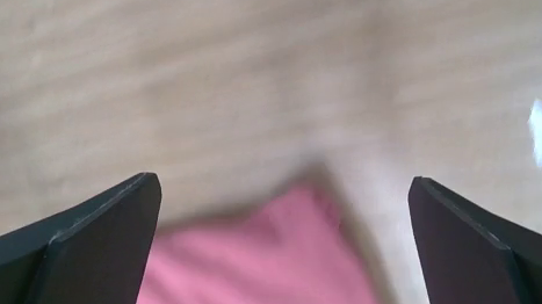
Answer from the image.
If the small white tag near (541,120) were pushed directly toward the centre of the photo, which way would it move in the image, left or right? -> left
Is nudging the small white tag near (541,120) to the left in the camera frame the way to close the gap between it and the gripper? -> yes
